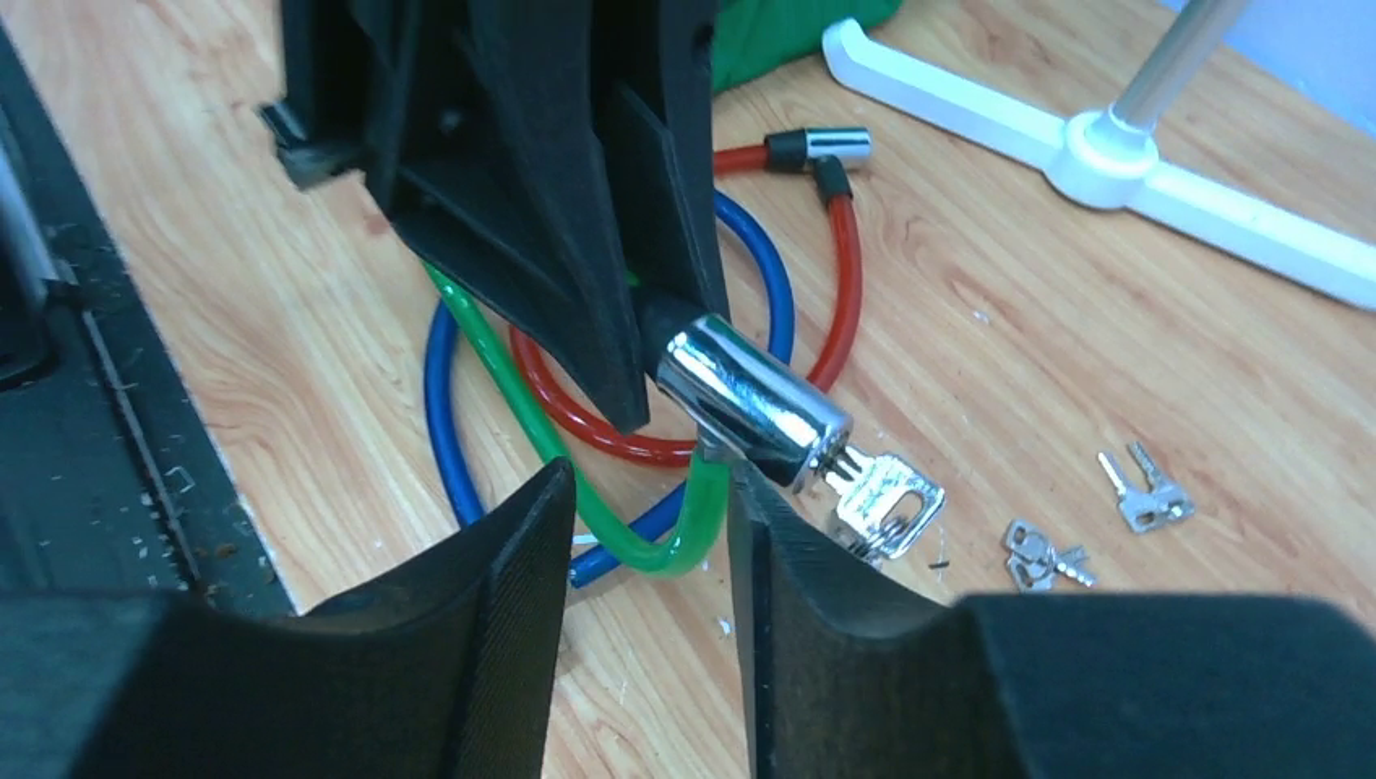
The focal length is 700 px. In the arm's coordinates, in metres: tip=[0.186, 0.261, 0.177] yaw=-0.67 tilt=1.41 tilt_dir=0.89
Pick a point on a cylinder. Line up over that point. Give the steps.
Cylinder: pixel (752, 404)
Going straight down, the gripper lands at: (631, 634)
Error right in the picture ≈ 0.019 m
Error up in the picture ≈ 0.010 m
Picture right, in the arm's axes = (cos(yaw), sin(yaw)) = (cos(-0.67), sin(-0.67)) = (0.784, -0.621)
Picture up, in the arm's axes = (-sin(yaw), cos(yaw)) = (0.621, 0.784)
Move = error right · picture right + error up · picture up = 0.019 · (0.784, -0.621) + 0.010 · (0.621, 0.784) = (0.021, -0.004) m
Goal = tip + move = (0.186, 0.261) + (0.021, -0.004) = (0.207, 0.257) m
Length of the move = √(0.021² + (-0.004)²) = 0.021 m
Lined up already (within 0.02 m)? 0.021 ≥ 0.02, so no
